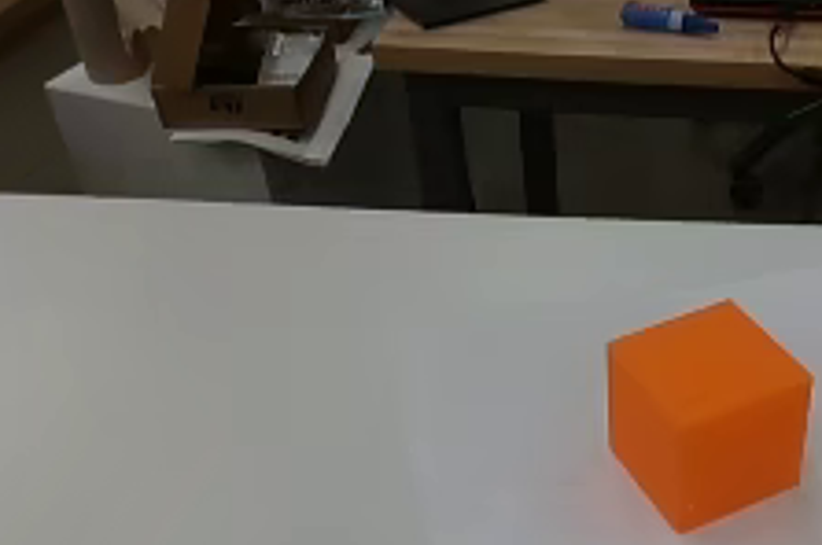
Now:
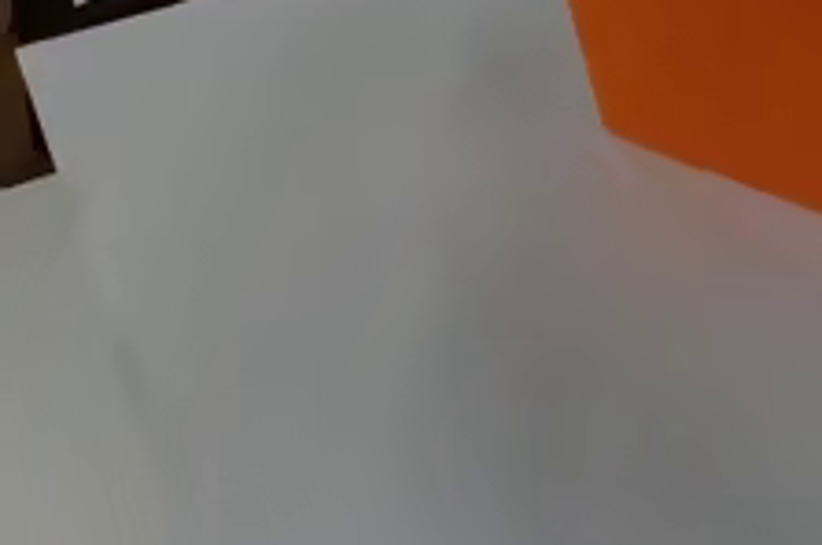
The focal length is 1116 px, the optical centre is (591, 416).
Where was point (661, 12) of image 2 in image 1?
[637, 440]
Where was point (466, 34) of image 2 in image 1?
[572, 371]
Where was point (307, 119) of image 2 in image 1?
[499, 393]
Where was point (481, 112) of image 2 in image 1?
[568, 420]
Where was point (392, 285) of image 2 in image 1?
[520, 492]
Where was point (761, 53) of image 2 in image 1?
[661, 471]
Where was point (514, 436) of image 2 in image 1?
out of view
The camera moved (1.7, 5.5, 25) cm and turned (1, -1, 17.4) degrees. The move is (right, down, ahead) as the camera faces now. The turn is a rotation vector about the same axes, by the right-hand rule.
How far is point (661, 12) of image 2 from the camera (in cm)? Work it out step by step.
Match in image 1: (637, 440)
Lens distortion: small
Without the rotation = (637, 440) rotated by (-1, 1, -17.4) degrees = (664, 441)
Shift in y = 441 − 12 = 429 px
Pixels from centre = 441 − 416 = 25 px
Depth = (focal length × move down − pixels from centre × move ahead) ÷ shift = (1116 × 5.5 − 25 × 25) ÷ 429 = (6138 − 625) ÷ 429 = 5513 ÷ 429 = 12.9 cm
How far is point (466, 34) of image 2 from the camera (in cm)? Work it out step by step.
Match in image 1: (572, 371)
Lens distortion: small
Without the rotation = (572, 371) rotated by (-1, 1, -17.4) degrees = (582, 395)
Shift in y = 395 − 34 = 361 px
Pixels from centre = 395 − 416 = -21 px
Depth = (focal length × move down − pixels from centre × move ahead) ÷ shift = (1116 × 5.5 − (-21) × 25) ÷ 361 = (6138 − (-525)) ÷ 361 = 6663 ÷ 361 = 18.5 cm
